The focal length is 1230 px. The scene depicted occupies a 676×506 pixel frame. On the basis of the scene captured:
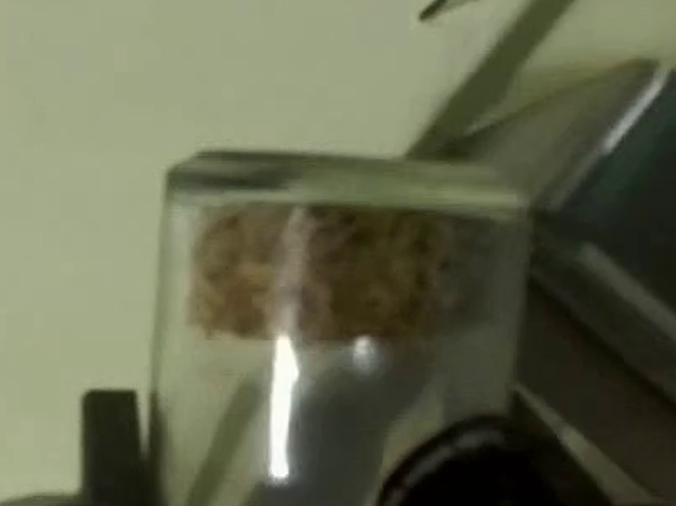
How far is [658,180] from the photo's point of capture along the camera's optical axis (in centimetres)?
17.7

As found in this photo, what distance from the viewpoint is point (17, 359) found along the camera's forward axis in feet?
0.71

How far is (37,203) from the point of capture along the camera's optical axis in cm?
22.0

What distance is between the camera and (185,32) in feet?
0.75

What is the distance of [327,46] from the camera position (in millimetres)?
235

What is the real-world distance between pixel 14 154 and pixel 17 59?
0.058 feet

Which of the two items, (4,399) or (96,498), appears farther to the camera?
(4,399)

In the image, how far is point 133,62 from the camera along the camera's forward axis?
22.6cm

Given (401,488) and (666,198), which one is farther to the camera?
(666,198)

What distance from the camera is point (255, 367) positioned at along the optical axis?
0.480 feet

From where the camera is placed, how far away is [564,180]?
176 mm

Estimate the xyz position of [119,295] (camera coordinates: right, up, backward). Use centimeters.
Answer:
(-3.9, -0.8, -22.3)

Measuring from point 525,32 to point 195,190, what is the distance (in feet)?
0.40

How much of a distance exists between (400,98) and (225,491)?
0.11 meters

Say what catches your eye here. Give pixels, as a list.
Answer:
- clear glass bottle (321,287)

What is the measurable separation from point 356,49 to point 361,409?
0.11 m

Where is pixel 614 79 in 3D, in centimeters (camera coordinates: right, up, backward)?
(3.7, 2.4, -18.5)

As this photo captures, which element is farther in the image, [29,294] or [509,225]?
[29,294]
